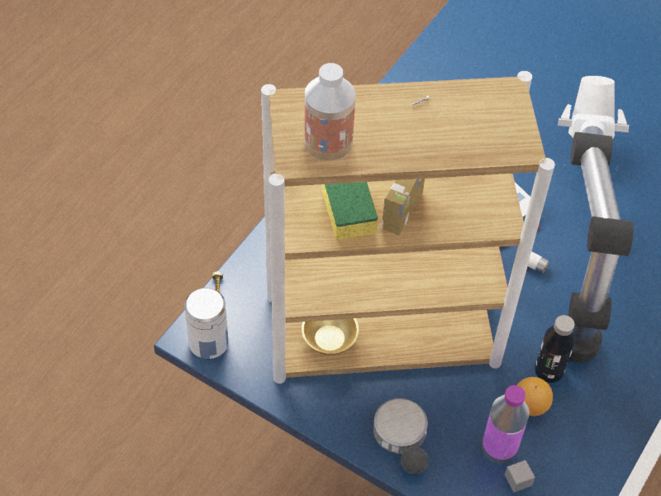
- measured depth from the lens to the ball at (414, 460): 1.94 metres.
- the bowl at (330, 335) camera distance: 2.09 metres.
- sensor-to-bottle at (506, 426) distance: 1.88 metres.
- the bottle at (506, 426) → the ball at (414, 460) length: 0.16 metres.
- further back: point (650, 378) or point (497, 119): Point (650, 378).
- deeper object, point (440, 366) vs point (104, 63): Point (104, 63).
